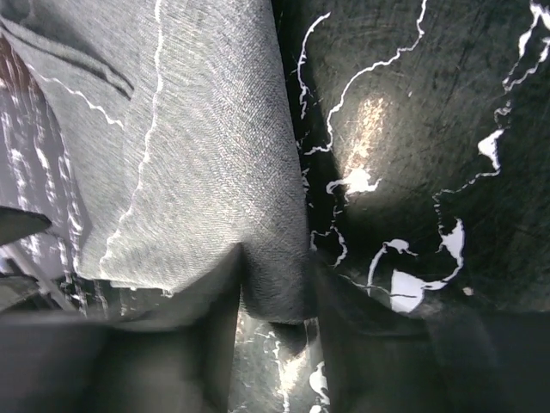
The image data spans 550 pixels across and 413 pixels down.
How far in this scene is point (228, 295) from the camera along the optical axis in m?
0.090

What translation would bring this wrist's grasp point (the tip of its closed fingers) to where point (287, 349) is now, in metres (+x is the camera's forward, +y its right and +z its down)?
(0.037, 0.007, 0.058)

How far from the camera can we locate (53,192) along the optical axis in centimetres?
34.4

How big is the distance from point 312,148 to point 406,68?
0.047 metres

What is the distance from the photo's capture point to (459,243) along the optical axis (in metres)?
0.117

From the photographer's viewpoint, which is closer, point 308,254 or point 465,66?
point 465,66

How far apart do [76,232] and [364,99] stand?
1.055ft

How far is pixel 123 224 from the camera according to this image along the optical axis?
0.217m

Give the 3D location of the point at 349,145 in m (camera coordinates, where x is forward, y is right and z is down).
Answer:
(0.133, 0.028, -0.025)

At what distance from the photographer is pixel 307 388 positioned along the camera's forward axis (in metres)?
0.184

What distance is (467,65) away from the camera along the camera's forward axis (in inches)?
4.04

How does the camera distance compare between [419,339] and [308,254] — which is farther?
[308,254]

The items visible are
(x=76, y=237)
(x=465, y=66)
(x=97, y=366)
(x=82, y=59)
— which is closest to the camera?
(x=97, y=366)

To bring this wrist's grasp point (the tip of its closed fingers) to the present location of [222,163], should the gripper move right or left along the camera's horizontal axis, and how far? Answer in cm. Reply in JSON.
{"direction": "left", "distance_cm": 2.2}

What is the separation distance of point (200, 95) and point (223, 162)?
0.105ft

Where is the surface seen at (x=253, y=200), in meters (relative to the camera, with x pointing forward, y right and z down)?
(0.136, -0.010, -0.004)

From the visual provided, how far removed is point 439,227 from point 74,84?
0.242 metres

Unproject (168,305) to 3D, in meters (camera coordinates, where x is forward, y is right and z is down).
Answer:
(0.083, -0.027, 0.024)

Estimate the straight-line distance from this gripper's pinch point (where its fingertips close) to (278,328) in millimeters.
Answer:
59

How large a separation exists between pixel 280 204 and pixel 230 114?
0.134ft

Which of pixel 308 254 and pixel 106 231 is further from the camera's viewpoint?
pixel 106 231

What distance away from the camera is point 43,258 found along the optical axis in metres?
0.425

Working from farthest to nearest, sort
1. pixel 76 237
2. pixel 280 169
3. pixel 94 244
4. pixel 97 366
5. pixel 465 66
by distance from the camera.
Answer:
pixel 76 237 > pixel 94 244 > pixel 280 169 > pixel 465 66 > pixel 97 366

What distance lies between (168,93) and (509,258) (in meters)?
0.159

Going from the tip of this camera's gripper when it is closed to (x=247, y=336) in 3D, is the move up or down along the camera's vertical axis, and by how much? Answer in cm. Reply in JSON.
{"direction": "down", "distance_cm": 5.8}

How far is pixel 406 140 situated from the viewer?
11.9 cm

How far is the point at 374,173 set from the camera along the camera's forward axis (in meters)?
0.130
